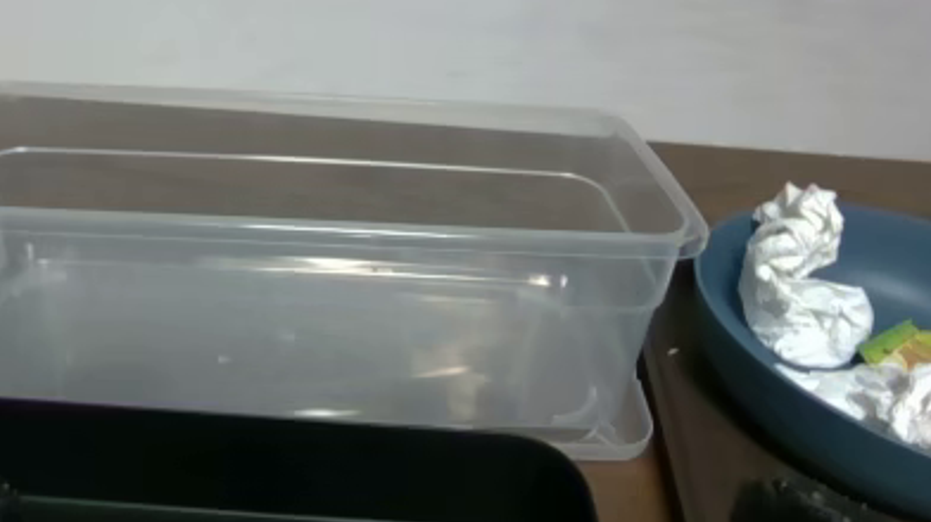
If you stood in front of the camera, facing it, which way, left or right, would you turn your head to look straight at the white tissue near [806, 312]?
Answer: Left
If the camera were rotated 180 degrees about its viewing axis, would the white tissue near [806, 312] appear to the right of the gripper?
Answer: No
